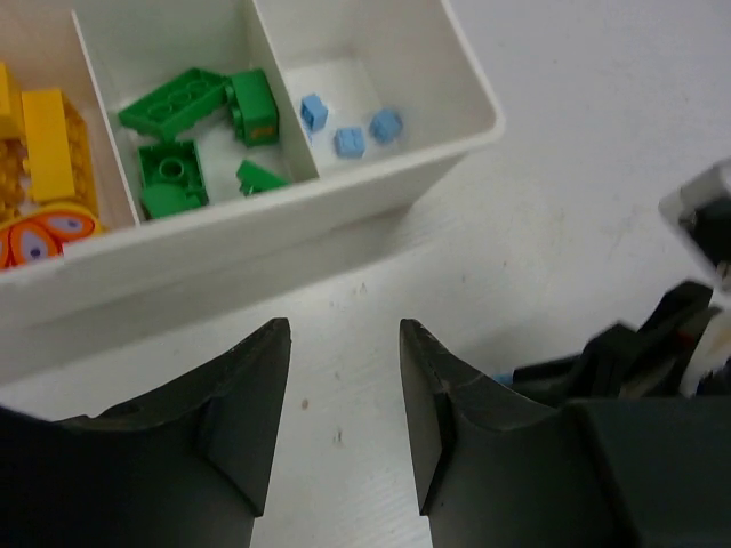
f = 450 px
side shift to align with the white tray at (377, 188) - right by 11 mm
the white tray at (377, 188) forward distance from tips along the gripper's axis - 92 mm
